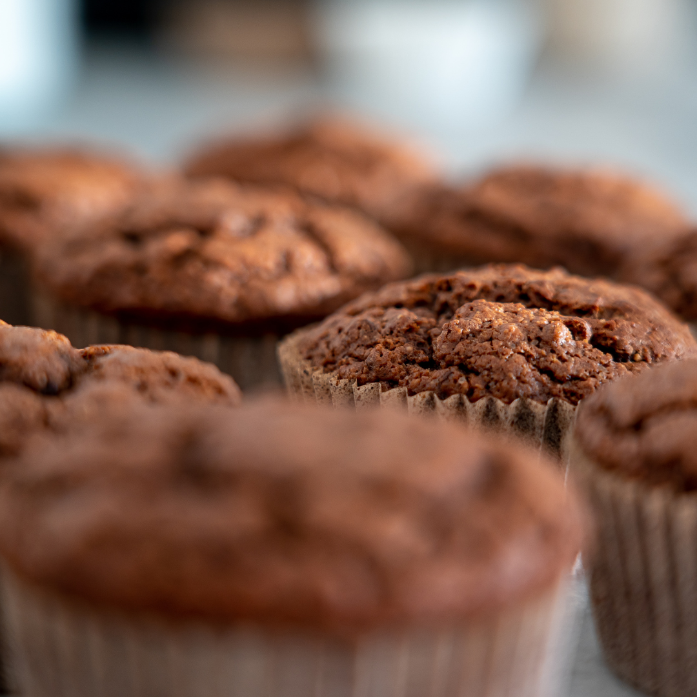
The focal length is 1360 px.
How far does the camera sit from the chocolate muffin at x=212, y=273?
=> 25.5 cm
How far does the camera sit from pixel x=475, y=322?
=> 21.5 cm
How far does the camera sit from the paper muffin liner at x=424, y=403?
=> 21.1 cm
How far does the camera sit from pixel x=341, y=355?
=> 22.1 cm
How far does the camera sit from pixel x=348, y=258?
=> 26.8 cm
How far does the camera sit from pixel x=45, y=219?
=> 30.9 cm
